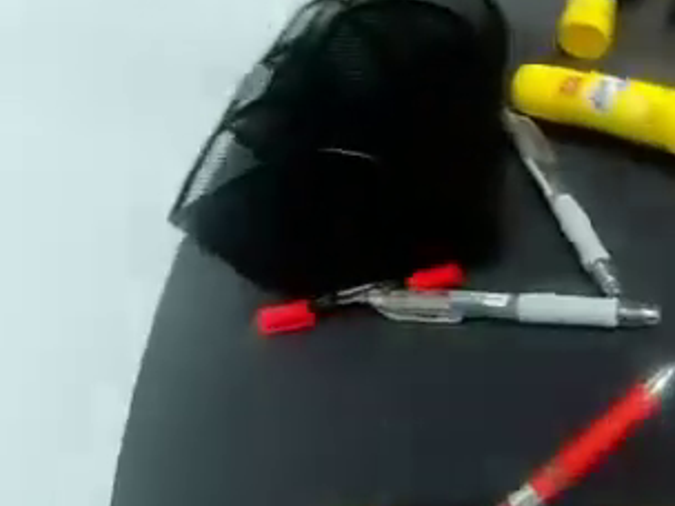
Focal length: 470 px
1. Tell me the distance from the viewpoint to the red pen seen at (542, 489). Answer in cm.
13.0 centimetres or so.
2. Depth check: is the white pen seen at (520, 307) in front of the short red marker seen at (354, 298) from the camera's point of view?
yes
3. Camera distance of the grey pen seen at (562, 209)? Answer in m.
It's roughly 0.185 metres from the lens.
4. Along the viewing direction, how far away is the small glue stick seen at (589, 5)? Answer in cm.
I'd estimate 23.5 centimetres.
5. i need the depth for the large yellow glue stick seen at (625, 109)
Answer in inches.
Somewhere near 6.8 inches.
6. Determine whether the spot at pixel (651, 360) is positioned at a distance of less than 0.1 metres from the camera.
no
